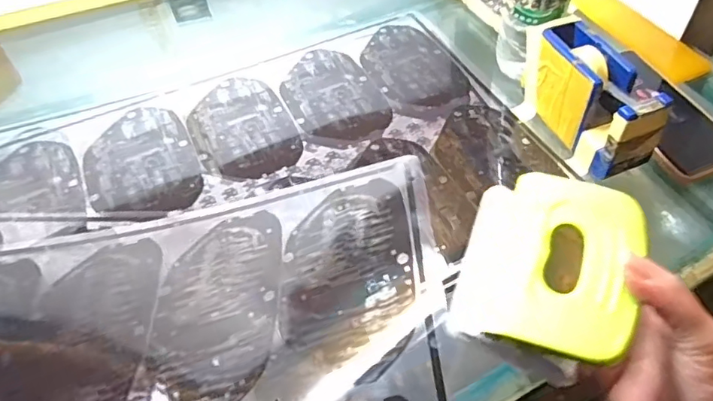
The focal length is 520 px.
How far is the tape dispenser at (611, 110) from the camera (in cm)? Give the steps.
Edges: (540, 31), (661, 136)
Actual span ~ 13.7 cm
Span in pixels = sqrt((661 - 540)**2 + (136 - 31)**2) = 160 px
Distance from the camera = focal length * actual span / span in pixels = 520 * 13.7 / 160 = 44.5 cm
